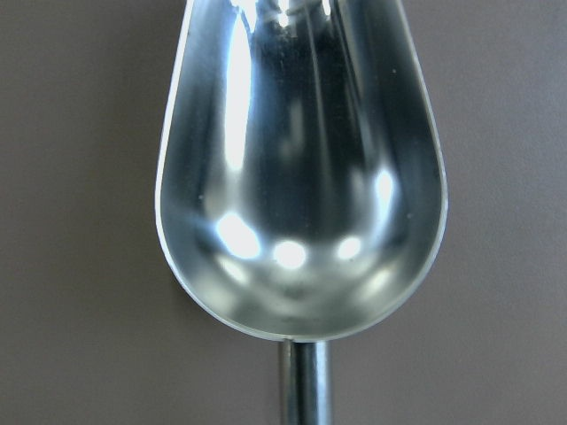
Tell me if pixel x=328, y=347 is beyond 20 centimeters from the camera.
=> no
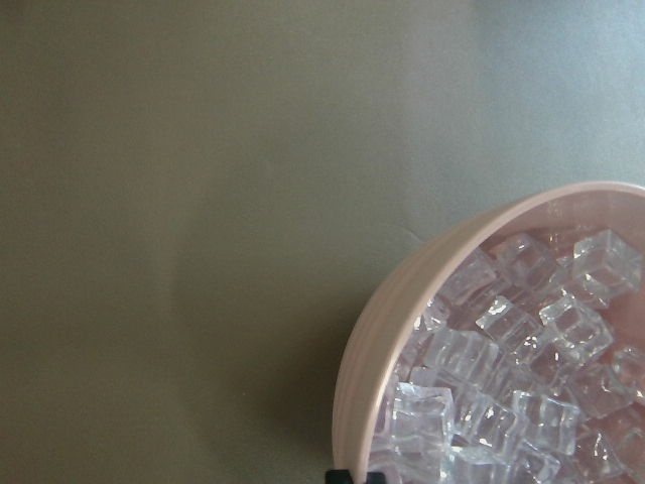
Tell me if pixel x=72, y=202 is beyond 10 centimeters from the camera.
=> yes
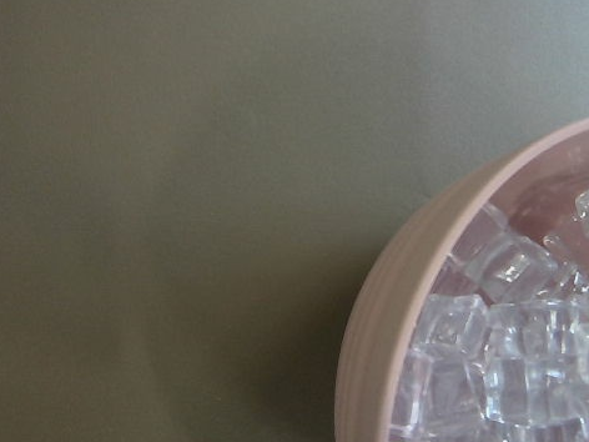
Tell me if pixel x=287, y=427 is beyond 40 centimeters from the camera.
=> no
